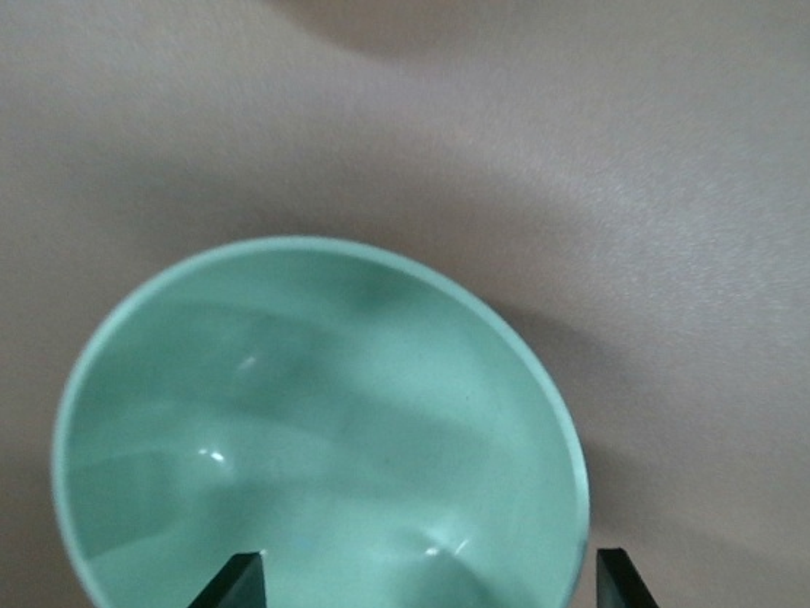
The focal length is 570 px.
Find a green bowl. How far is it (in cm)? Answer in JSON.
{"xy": [322, 454], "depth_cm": 19.2}
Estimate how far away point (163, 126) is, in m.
0.177
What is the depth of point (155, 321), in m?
0.155
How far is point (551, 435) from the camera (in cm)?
16.2
